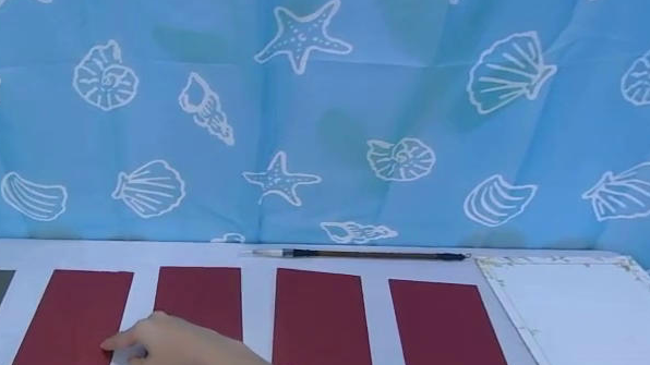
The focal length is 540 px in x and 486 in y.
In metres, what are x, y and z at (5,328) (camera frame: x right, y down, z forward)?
(-0.373, 0.192, 0.571)

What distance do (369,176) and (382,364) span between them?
252mm

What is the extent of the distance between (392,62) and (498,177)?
0.23 meters

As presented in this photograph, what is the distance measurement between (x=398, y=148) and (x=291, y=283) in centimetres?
23.0

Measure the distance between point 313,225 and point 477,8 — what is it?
1.136 ft

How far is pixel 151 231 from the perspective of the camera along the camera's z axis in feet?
2.38

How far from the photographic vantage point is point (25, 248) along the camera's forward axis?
2.279ft

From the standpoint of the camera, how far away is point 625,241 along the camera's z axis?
84.8 cm

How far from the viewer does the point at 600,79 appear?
695 mm

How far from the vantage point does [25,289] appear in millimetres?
625

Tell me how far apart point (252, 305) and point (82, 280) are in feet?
0.74

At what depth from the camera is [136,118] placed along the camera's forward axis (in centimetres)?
62.1

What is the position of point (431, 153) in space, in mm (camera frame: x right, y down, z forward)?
(124, -38, 699)

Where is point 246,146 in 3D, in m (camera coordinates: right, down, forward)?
(-0.094, -0.049, 0.660)

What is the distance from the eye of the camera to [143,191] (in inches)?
27.02

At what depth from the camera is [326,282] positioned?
71.9 cm

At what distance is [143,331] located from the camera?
1.683 feet

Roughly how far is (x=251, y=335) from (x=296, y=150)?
254 mm
